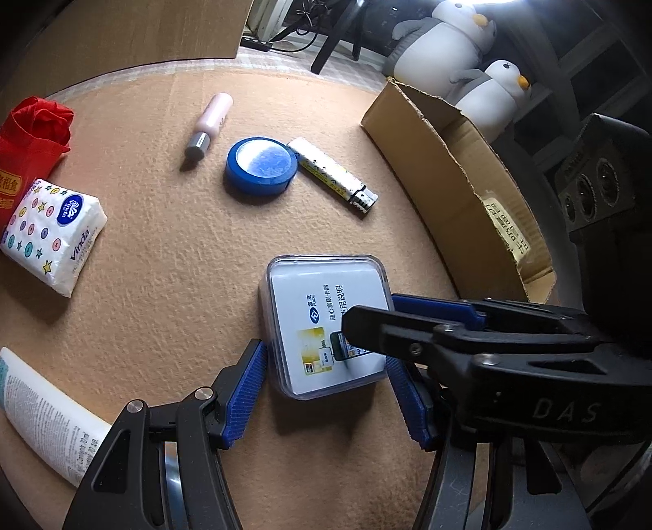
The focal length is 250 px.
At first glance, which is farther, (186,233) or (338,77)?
(338,77)

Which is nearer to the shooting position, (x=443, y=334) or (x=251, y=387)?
(x=443, y=334)

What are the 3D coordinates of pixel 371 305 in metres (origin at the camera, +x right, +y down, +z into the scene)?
(0.023, 0.015, 0.132)

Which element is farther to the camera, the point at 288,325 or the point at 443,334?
the point at 288,325

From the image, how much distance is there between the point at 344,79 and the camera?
293 millimetres

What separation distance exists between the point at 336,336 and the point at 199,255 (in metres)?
0.088

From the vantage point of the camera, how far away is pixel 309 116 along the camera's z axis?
0.699 ft

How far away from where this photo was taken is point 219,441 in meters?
0.061

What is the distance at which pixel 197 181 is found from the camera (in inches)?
5.61

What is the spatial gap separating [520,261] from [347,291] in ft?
0.651

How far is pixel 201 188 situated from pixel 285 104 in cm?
13.8

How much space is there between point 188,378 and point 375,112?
0.275m

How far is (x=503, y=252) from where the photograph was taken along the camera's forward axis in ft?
0.507

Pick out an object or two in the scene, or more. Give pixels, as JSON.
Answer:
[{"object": "clear plastic case", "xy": [322, 326]}]

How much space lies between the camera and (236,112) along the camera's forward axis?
0.178 meters

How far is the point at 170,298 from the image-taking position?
0.115 meters

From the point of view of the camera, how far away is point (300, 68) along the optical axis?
0.846 feet

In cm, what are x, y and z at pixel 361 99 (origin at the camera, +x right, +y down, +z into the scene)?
(4.6, -24.1, 27.3)
